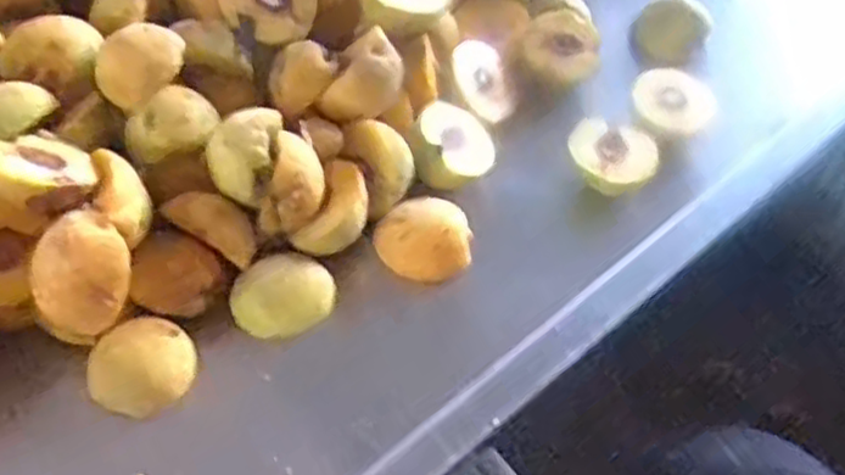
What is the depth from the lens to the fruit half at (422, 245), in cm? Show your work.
Edge pixels: (372, 238), (472, 238)
True size across the line of sight ≈ 6.1 cm
Size in pixels = 472 − 372 = 100 px
Focal length ≈ 850 px
Depth = focal length × true size ÷ size in pixels = 850 × 6.1 ÷ 100 = 51.9 cm
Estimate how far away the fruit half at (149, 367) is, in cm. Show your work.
Edge pixels: (86, 368), (198, 368)
True size across the line of sight ≈ 6.1 cm
Size in pixels = 198 − 86 = 112 px
Depth = focal length × true size ÷ size in pixels = 850 × 6.1 ÷ 112 = 46.3 cm
